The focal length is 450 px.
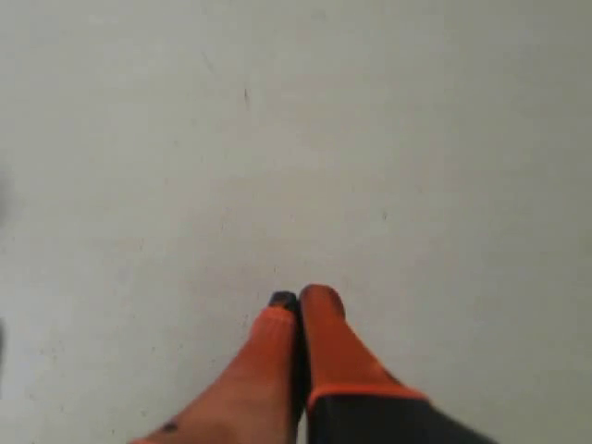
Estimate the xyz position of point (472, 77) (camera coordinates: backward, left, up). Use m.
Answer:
(-0.444, -0.171, 0.122)

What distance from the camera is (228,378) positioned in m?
0.078

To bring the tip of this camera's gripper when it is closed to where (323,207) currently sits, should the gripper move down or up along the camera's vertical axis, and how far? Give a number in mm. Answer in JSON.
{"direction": "up", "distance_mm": 30}

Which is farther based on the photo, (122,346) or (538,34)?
(538,34)

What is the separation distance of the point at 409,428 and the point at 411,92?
0.418 meters

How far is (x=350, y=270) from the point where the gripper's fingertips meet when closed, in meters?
0.272

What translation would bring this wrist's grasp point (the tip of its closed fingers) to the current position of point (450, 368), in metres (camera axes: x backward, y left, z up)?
(-0.232, -0.117, -0.093)

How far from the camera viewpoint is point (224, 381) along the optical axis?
0.077 m

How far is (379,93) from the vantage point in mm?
447

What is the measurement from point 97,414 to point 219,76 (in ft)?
1.072

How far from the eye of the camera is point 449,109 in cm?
43.4

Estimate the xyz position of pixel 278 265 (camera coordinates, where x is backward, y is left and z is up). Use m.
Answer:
(-0.395, 0.014, -0.054)

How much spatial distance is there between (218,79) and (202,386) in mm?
293

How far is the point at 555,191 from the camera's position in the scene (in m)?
0.396

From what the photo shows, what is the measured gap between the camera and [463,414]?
1.113ft

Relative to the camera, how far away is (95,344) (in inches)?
15.16

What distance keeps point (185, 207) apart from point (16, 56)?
27.5 cm

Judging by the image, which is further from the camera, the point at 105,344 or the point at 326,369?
the point at 105,344

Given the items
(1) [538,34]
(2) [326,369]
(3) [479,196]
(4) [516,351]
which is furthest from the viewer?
(1) [538,34]

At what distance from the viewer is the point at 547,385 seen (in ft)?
1.120

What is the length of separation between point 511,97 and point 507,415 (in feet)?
0.907

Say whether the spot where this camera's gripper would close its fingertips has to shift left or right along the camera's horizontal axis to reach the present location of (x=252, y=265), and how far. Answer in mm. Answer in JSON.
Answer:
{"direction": "left", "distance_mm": 38}

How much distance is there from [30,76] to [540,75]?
0.521 meters

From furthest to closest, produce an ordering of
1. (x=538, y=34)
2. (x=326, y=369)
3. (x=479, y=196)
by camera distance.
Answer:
(x=538, y=34) → (x=479, y=196) → (x=326, y=369)

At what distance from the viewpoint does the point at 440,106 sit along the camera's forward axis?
43.6 centimetres

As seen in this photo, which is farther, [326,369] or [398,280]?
[398,280]

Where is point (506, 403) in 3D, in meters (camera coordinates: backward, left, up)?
(-0.339, -0.156, -0.148)
